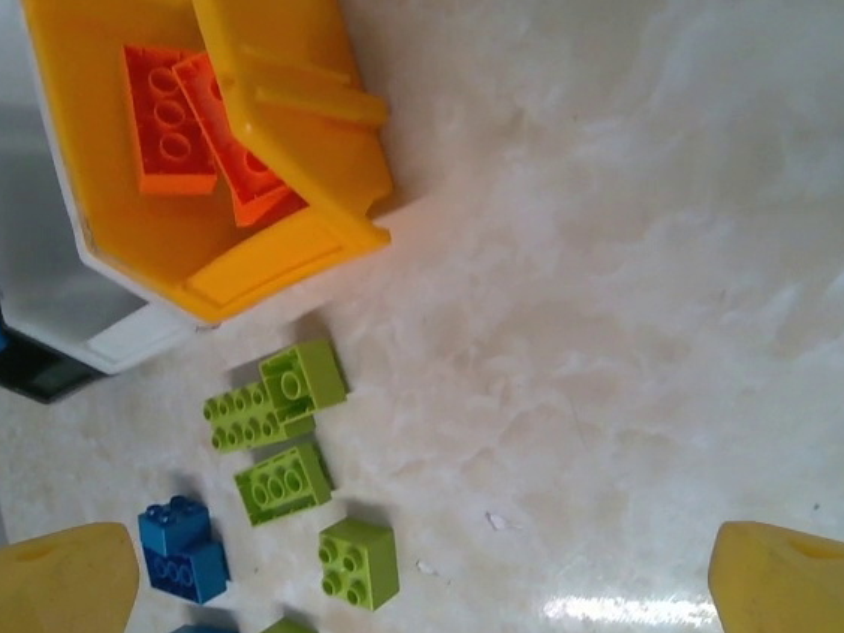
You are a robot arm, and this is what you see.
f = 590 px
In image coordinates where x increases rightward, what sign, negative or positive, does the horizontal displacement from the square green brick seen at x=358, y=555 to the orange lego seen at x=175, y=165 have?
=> Negative
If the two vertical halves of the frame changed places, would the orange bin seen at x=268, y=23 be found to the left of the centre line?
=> No
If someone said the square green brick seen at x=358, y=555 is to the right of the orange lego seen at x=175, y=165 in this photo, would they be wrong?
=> No
